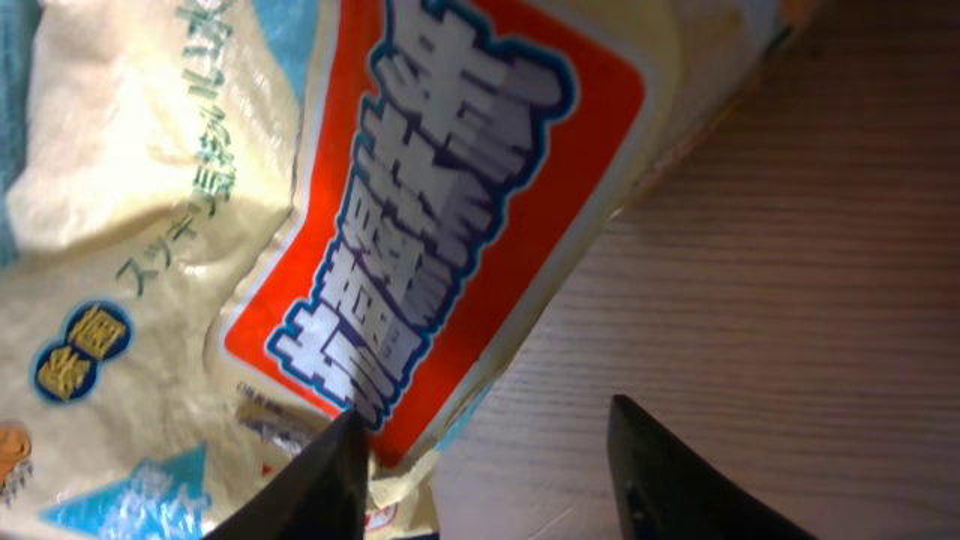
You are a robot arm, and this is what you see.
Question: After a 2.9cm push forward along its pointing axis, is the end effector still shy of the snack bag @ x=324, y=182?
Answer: no

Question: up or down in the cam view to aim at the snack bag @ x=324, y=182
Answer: up

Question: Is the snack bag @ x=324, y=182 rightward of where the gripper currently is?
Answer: no

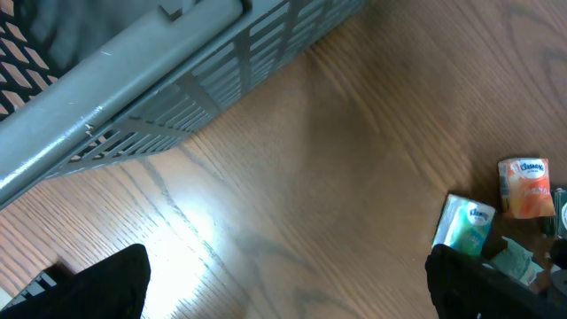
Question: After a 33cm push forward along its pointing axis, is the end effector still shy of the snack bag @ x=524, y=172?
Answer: no

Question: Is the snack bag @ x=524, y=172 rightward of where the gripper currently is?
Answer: yes

